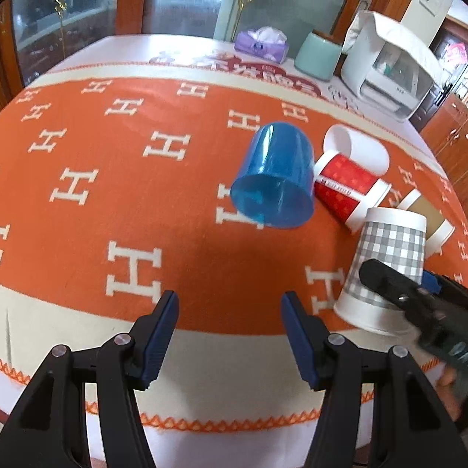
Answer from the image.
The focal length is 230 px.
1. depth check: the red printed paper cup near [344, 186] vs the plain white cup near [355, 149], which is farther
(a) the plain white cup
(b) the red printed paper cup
a
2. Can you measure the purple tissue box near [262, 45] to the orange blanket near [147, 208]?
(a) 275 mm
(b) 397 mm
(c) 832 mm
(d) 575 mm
d
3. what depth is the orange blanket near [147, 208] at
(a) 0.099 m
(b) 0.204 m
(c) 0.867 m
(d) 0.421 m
b
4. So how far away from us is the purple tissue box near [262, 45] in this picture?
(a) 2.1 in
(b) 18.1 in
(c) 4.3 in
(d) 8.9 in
b
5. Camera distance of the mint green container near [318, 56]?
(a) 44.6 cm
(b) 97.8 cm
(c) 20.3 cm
a
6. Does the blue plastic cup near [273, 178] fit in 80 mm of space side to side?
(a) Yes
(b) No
a
